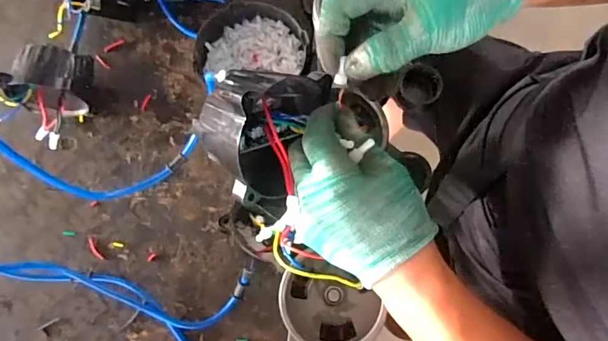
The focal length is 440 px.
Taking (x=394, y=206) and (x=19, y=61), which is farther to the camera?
(x=19, y=61)

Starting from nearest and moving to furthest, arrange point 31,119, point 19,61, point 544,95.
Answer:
point 544,95 < point 19,61 < point 31,119

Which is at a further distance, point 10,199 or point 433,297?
point 10,199

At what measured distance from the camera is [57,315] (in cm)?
54.2

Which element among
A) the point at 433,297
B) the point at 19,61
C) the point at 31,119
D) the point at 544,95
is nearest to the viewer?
the point at 433,297

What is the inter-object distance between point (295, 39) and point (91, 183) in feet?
1.08

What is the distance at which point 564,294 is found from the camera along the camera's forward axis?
0.922 feet

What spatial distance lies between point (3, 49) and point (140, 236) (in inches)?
13.20

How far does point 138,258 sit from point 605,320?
490 mm

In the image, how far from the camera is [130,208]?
22.45 inches

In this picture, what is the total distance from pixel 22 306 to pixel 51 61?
30.1 cm

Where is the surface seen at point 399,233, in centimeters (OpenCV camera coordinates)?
(6.5, 4.3, 30.1)

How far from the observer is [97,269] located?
1.810ft

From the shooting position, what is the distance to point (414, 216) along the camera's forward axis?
0.31 m

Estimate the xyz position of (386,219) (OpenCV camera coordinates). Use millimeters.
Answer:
(56, 33, 297)

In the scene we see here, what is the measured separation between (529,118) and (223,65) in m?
0.39

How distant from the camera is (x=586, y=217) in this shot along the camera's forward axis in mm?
264

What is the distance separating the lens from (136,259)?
55.6cm

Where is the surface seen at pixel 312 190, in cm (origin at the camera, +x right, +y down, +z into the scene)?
(0.6, 1.3, 30.5)

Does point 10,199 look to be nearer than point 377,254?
No

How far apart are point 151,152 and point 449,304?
0.43 metres

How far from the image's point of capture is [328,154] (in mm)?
300

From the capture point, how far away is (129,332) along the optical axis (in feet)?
1.77
